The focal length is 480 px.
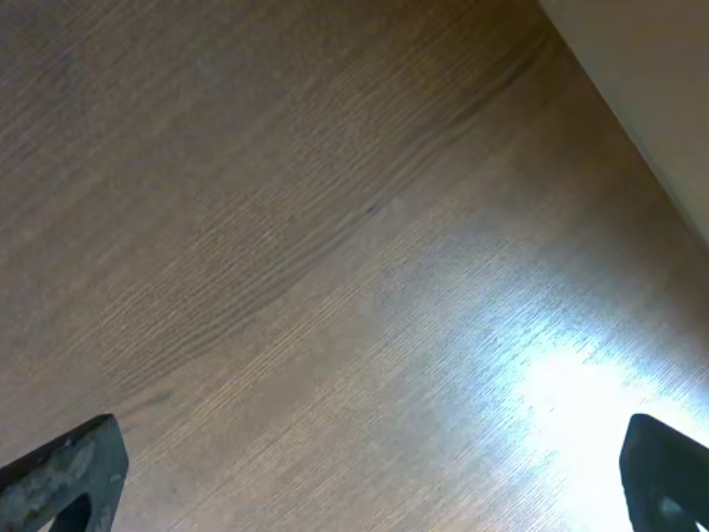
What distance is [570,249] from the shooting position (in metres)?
0.356

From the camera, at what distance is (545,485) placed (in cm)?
38.1

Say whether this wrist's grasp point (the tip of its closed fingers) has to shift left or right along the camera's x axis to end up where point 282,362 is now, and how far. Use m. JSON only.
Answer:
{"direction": "left", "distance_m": 0.055}

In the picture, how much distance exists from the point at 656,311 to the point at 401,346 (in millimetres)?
210

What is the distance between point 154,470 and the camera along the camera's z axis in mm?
344

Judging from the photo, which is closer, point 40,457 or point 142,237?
point 40,457

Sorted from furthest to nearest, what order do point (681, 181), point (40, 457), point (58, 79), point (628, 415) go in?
point (628, 415) > point (681, 181) > point (58, 79) > point (40, 457)

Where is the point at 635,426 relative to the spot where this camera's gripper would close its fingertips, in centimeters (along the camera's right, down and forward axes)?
(4.9, -0.4, -0.7)

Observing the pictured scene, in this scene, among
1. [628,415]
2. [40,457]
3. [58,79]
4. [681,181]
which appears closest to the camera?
[40,457]

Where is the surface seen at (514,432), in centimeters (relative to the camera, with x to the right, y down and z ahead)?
(12.7, 13.1, 37.2)

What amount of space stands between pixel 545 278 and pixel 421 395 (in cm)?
12.9

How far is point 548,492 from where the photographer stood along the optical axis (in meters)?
0.383

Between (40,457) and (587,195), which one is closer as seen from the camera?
(40,457)

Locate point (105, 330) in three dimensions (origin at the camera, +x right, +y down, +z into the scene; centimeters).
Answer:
(-16.6, 4.3, 32.7)

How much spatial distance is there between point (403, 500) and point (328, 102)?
0.300m

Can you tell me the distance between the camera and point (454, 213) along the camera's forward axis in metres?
0.343

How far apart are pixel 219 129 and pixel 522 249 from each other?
0.754 ft

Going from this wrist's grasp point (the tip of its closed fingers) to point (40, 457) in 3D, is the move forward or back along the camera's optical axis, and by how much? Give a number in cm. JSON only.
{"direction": "back", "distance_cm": 1.9}

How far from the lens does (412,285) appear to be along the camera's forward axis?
34.7 centimetres

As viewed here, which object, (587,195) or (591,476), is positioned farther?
(591,476)

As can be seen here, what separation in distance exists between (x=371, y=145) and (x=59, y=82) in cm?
19.9

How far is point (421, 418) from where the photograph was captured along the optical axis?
1.185 ft

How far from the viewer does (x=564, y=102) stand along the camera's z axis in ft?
1.121

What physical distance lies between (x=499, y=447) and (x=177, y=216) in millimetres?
295

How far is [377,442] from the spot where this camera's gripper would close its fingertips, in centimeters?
28.3

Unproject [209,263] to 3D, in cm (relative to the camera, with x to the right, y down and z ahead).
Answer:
(-9.8, -0.2, 32.9)

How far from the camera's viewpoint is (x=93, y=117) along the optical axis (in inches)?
12.18
